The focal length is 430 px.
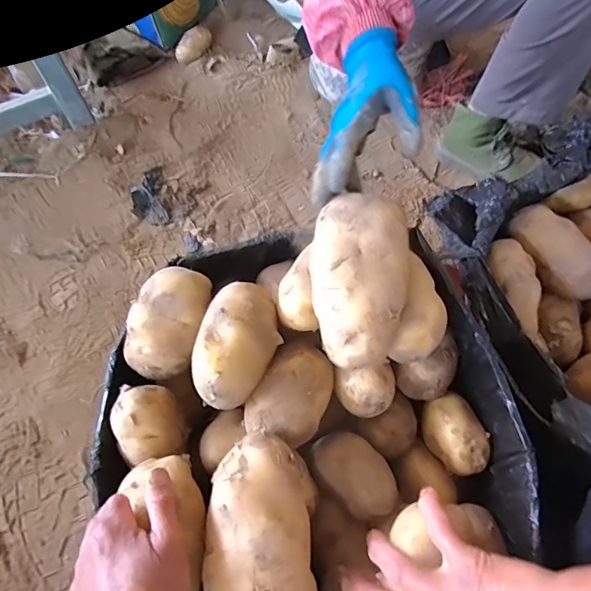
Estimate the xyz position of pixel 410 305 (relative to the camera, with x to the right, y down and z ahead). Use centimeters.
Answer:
(10.4, 0.9, 39.6)

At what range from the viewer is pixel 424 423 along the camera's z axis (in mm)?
467

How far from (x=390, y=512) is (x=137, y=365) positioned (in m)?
0.28

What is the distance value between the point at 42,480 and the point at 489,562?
24.64 inches

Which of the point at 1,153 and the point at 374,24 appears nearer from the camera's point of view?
the point at 374,24

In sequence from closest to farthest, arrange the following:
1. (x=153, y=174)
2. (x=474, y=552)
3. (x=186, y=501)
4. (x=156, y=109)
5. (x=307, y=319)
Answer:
(x=474, y=552), (x=186, y=501), (x=307, y=319), (x=153, y=174), (x=156, y=109)

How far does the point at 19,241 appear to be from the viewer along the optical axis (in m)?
0.87

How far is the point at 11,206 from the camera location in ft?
2.99

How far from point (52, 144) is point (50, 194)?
12.0 centimetres

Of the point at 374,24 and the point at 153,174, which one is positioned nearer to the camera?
the point at 374,24

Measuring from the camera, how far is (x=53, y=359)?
2.403 feet

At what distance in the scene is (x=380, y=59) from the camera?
43.0cm

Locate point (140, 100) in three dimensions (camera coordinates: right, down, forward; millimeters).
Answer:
(-370, -467, 1040)

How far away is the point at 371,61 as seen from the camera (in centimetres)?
43.4

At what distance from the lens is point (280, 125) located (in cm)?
101.7

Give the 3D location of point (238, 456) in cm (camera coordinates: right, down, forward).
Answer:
(-4.7, 13.2, 35.8)

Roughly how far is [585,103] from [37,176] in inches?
45.02

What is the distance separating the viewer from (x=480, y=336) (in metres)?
0.41

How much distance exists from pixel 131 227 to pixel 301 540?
0.71 meters

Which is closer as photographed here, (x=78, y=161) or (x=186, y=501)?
(x=186, y=501)

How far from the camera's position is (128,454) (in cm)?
41.3

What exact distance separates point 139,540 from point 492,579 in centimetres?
24.0

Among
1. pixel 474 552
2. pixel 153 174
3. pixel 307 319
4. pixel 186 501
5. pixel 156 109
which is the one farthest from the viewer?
pixel 156 109
